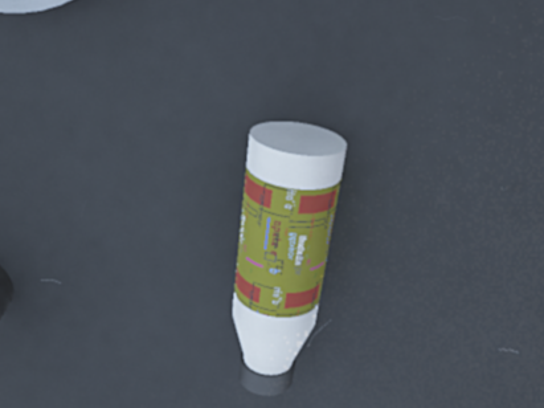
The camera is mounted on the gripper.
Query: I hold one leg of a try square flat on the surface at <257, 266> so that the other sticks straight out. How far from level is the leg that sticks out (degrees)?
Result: 64
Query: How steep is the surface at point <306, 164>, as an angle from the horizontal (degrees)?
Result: 17
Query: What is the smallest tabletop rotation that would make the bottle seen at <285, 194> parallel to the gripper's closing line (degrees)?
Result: 81
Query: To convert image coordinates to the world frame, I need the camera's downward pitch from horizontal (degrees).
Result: 64
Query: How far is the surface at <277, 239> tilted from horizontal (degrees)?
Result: 5
